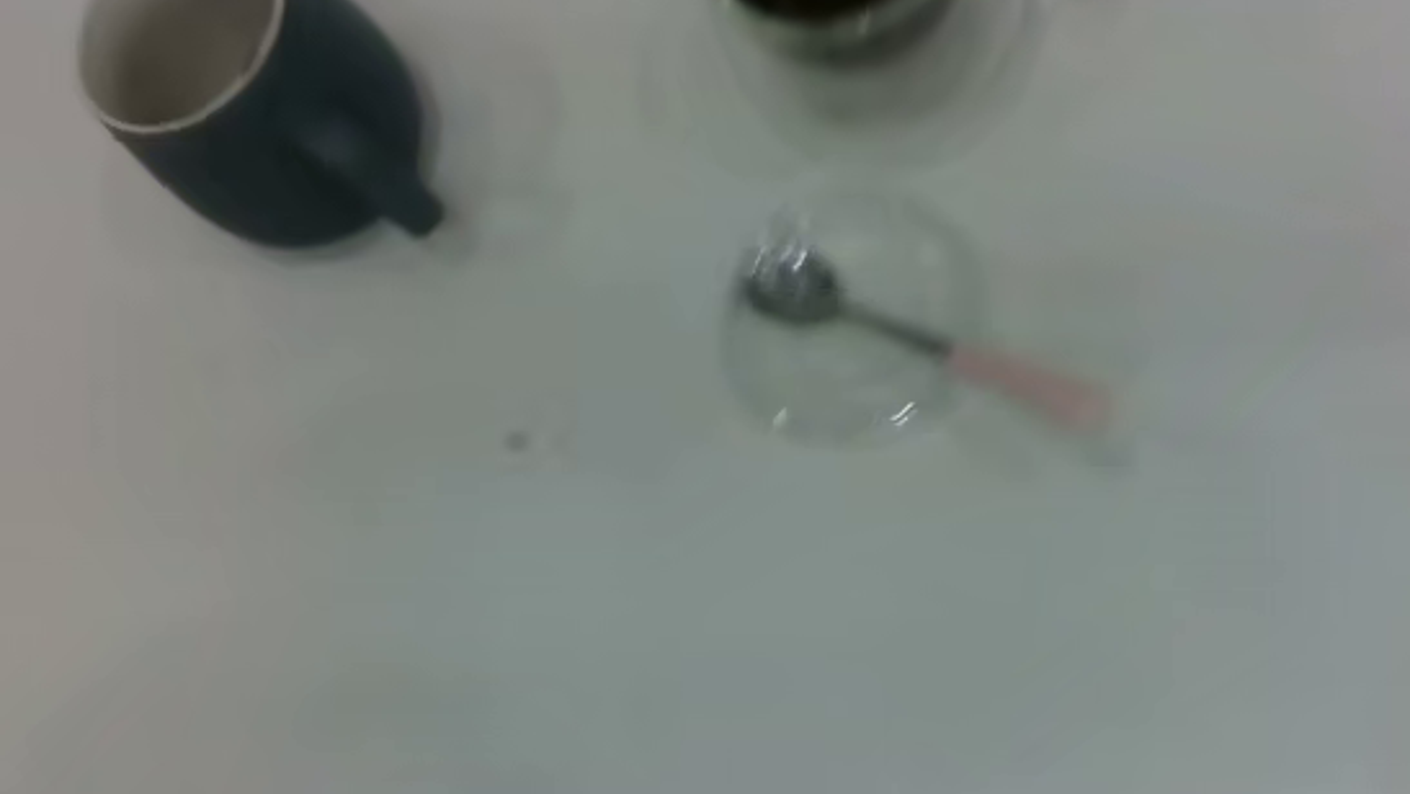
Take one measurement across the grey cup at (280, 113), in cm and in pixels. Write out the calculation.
Actual size ≈ 10.8 cm
Edge pixels: (94, 113), (424, 113)
Size in the image = 424 − 94 = 330 px
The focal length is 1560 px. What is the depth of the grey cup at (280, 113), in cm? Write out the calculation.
Distance from the camera = focal length × actual size ÷ size in the image = 1560 × 10.8 ÷ 330 = 51.1 cm
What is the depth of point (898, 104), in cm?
53.2
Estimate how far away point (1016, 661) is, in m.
0.48
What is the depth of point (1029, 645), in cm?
47.9
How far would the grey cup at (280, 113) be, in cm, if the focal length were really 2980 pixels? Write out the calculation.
Distance from the camera = focal length × actual size ÷ size in the image = 2980 × 10.8 ÷ 330 = 97.5 cm
